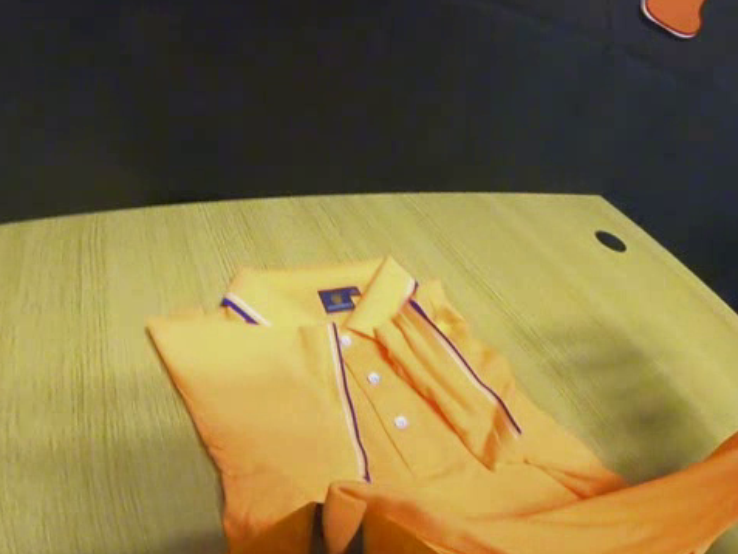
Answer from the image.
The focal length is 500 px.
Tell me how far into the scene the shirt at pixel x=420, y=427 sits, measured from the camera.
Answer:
34.6cm
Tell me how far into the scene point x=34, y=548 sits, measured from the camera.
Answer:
19.7cm
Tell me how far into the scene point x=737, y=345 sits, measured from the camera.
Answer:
57.4cm
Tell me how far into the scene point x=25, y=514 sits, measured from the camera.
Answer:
21.3cm
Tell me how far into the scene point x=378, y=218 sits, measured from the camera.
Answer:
59.3cm
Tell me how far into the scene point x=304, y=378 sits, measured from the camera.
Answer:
35.6cm
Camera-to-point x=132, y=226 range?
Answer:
47.7cm
